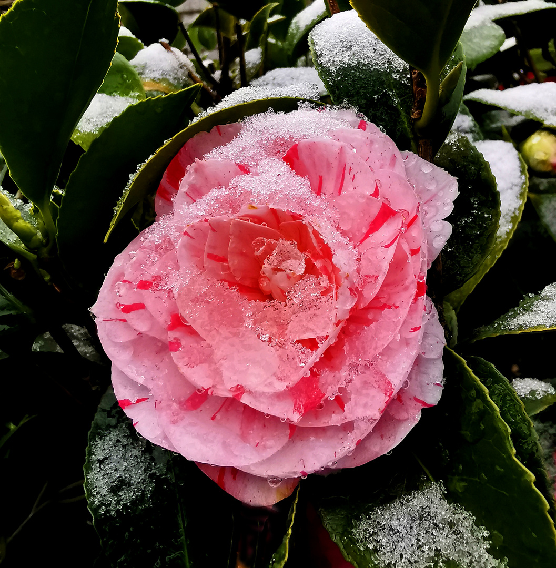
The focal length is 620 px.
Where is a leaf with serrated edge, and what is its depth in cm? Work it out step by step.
Location: (174, 146)
Opposite edges: (104, 238), (290, 97)
Apparent span = sqrt((290 - 104)^2 + (238 - 97)^2) = 233 px
Real span: about 5.8 cm
Depth = focal length * real span / apparent span = 620 * 5.8 / 233 = 15.4 cm
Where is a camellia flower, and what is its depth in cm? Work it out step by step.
Location: (280, 301)
Opposite edges: (209, 474), (356, 116)
Apparent span = sqrt((356 - 209)^2 + (474 - 116)^2) = 387 px
Real span: about 9.0 cm
Depth = focal length * real span / apparent span = 620 * 9.0 / 387 = 14.4 cm
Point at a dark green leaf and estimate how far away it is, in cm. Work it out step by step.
Location: (112, 181)
Opposite edges: (66, 266), (195, 85)
Apparent span = sqrt((195 - 66)^2 + (266 - 85)^2) = 222 px
Real span: about 5.8 cm
Depth = focal length * real span / apparent span = 620 * 5.8 / 222 = 16.2 cm
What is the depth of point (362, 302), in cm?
14.1
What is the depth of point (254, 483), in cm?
14.9
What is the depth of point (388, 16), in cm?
13.8
